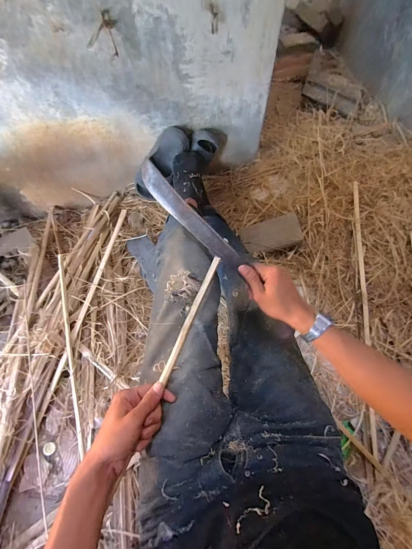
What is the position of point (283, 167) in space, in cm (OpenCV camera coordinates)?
(32.8, -45.2, 112.6)

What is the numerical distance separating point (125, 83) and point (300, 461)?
0.956 m

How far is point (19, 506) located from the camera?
0.706m

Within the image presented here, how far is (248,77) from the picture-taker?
80.0 cm

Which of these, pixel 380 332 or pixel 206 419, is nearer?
pixel 206 419

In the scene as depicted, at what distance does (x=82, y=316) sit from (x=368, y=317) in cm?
92.0

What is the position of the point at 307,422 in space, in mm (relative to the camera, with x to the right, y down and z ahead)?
(176, 255, 454)

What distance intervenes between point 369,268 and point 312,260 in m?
0.188

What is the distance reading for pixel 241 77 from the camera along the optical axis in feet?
2.615

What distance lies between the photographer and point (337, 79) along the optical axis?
4.222ft

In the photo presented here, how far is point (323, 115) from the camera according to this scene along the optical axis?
124.0 cm

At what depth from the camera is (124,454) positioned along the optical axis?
37.3 cm

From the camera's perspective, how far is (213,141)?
91.2 centimetres

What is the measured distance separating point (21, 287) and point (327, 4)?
6.380ft

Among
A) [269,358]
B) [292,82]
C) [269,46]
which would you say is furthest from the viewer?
[292,82]

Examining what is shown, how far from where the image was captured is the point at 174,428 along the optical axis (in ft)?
1.373

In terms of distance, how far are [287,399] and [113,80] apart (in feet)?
2.895

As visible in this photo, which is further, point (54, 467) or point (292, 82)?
point (292, 82)

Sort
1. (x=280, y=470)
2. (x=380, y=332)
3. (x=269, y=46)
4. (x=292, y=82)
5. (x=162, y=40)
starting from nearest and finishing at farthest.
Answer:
(x=280, y=470)
(x=162, y=40)
(x=269, y=46)
(x=380, y=332)
(x=292, y=82)

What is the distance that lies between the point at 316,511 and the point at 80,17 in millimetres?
1017

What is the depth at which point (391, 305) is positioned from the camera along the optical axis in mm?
857

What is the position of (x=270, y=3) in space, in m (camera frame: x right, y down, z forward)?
(0.158, -0.660, 0.656)

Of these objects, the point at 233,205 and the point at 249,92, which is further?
the point at 233,205
